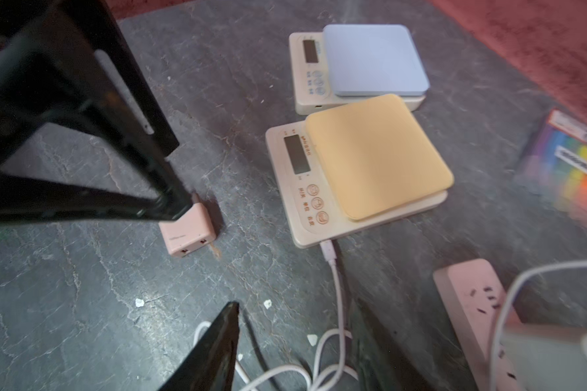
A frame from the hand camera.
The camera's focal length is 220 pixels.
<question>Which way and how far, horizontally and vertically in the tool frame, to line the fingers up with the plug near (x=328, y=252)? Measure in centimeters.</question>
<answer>3.4 right and 5.4 down</answer>
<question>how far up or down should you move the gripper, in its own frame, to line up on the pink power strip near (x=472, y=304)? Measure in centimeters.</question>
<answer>7.7 down</answer>
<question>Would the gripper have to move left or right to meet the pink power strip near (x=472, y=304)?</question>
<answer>right</answer>
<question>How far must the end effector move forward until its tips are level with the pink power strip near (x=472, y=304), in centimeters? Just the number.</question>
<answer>6.6</answer>
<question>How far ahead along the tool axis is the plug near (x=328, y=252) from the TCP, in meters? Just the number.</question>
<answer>0.100</answer>
